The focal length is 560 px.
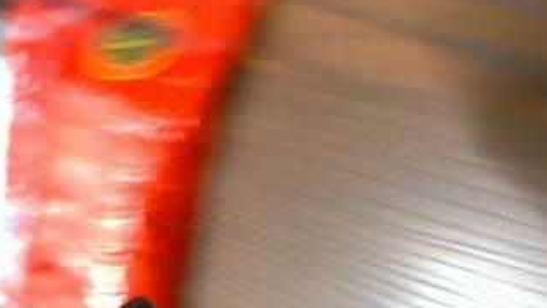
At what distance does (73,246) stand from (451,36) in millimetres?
142

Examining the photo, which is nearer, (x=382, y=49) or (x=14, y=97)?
(x=382, y=49)

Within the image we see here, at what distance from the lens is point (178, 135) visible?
6.94 inches

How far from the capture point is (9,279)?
0.232 m

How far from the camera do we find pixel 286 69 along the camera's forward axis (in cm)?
18.0

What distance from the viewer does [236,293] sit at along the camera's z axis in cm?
19.8

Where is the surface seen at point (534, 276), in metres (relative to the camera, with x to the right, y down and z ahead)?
(0.065, 0.031, 0.133)

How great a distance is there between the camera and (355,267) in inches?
6.57

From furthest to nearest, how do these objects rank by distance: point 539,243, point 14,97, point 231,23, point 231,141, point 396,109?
point 14,97 > point 231,141 > point 231,23 > point 396,109 > point 539,243

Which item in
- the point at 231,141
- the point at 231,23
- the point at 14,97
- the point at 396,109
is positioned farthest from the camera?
the point at 14,97

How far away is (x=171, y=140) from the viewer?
17.7 cm

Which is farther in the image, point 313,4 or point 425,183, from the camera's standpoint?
point 313,4

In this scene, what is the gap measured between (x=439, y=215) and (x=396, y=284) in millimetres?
25

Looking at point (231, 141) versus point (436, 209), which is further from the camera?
point (231, 141)

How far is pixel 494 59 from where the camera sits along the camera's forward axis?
13.6 cm

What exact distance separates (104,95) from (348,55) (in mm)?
79

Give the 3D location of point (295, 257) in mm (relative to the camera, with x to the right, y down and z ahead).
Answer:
(8, 33, 181)

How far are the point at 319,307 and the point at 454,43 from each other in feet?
0.297

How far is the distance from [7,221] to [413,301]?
158mm

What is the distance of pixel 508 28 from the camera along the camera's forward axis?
13.4 cm

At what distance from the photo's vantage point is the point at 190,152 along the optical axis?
18.0 centimetres

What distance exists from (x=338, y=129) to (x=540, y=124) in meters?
0.060

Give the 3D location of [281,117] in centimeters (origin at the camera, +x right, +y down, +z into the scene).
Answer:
(0.3, -1.2, 18.2)
